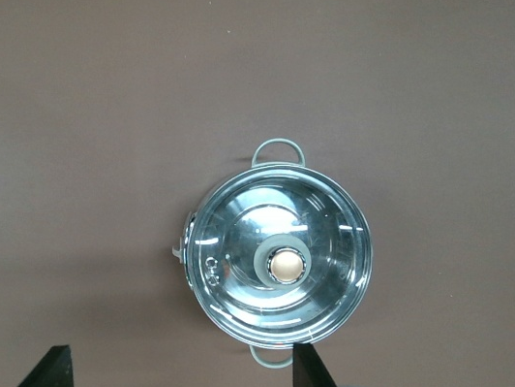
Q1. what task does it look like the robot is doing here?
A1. It looks like the gripper is positioned over a lidded pot, maybe to grab it or its lid, but the exact task isn't clear.

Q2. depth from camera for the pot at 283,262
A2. About 435 millimeters.

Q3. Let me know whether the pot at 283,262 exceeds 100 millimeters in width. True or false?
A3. True.

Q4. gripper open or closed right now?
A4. open

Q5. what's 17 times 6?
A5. 17 times 6 is 102.

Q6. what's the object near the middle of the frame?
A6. a metal pot with a clear lid

